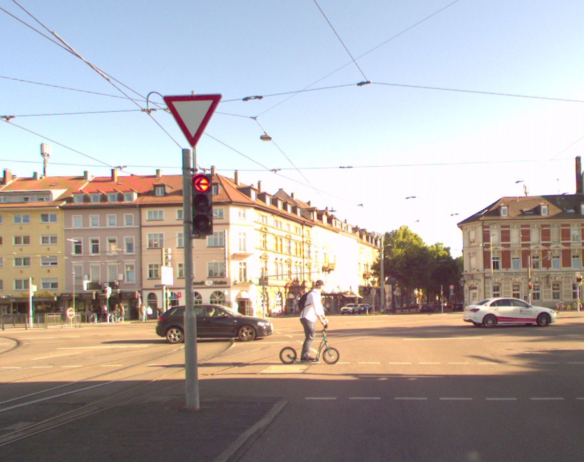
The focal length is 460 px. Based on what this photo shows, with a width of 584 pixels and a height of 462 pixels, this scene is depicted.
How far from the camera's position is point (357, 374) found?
874cm

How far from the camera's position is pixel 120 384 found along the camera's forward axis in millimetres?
8635

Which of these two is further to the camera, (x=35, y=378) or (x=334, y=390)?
(x=35, y=378)

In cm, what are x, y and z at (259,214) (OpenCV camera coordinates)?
(-366, -188, 6378)

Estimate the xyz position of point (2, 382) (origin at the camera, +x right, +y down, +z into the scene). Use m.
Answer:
(-5.40, 2.92, 9.60)

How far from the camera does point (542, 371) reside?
8.37m

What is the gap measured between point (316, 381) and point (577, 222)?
56.6 m

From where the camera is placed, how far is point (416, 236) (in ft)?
227

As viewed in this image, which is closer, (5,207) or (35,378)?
(35,378)

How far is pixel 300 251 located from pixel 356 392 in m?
67.4

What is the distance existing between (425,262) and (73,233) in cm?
4718

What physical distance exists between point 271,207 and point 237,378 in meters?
59.0

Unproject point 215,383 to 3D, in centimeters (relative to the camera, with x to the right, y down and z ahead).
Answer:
(-129, 267, 825)

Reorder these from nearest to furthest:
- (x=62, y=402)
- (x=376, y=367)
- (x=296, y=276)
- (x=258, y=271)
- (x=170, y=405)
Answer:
(x=170, y=405) < (x=62, y=402) < (x=376, y=367) < (x=258, y=271) < (x=296, y=276)

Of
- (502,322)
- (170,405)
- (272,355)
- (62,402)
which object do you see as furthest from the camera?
(502,322)

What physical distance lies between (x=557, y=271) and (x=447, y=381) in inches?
2113

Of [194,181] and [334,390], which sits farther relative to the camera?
[334,390]

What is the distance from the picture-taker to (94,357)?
13.9 m

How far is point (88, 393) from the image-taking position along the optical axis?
791 cm

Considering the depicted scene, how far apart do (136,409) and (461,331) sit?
1540 cm

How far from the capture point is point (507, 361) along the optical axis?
390 inches

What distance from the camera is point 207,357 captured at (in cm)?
1241

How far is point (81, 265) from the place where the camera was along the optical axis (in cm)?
6383
